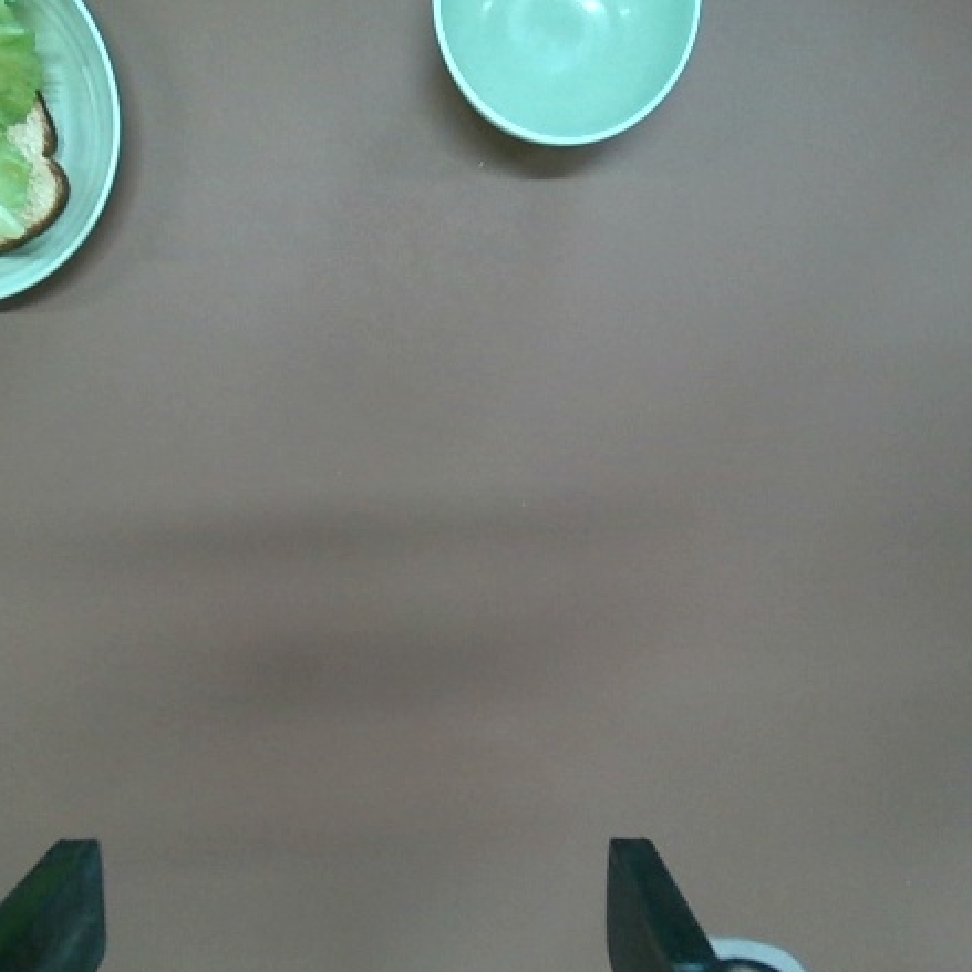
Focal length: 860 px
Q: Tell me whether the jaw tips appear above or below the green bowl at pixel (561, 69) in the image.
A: below
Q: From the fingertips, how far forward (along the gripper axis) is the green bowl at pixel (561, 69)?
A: about 32.7 centimetres
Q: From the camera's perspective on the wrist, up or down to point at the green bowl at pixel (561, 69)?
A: up
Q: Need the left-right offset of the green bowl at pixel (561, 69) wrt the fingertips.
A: right 9.1 centimetres
